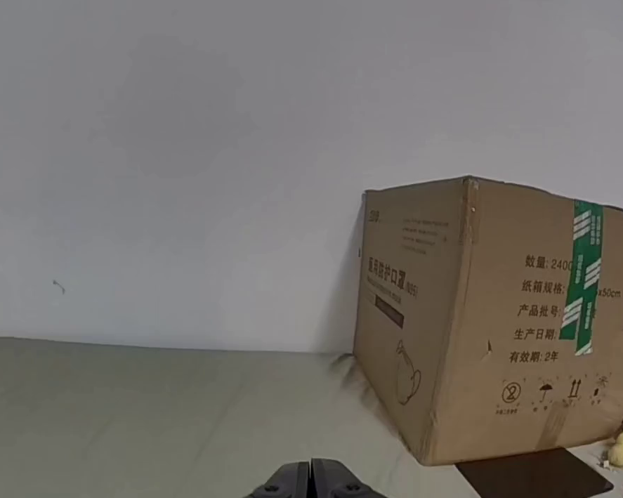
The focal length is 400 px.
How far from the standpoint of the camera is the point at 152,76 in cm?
105.9

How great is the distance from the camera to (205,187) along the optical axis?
111.2cm

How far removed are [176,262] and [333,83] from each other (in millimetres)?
695

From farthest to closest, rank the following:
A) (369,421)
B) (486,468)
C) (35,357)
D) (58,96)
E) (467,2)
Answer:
(467,2) → (58,96) → (35,357) → (369,421) → (486,468)

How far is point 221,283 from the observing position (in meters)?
1.143

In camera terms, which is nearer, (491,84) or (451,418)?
(451,418)

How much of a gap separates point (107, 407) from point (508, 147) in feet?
4.450

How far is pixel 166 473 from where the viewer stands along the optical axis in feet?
1.770

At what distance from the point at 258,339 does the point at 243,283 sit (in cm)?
17.7

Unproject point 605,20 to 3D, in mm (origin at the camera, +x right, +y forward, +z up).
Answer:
(1189, 1188, 984)

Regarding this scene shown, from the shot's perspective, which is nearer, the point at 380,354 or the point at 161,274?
the point at 380,354

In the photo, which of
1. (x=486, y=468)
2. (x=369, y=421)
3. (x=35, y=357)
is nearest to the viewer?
(x=486, y=468)

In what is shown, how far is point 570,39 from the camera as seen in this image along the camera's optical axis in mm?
1183

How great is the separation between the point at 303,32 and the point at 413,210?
0.681 metres

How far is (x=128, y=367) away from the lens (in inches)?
37.13

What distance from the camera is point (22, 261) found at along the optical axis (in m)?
1.056

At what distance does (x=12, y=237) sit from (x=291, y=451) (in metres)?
1.082

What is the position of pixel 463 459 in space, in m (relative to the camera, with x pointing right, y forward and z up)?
(0.280, 0.625, -0.379)

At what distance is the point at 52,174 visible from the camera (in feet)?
3.434

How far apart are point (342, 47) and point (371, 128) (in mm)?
268

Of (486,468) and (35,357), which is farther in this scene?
(35,357)

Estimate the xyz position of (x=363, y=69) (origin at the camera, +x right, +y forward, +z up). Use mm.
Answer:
(153, 1127, 541)

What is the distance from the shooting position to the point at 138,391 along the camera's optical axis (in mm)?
812
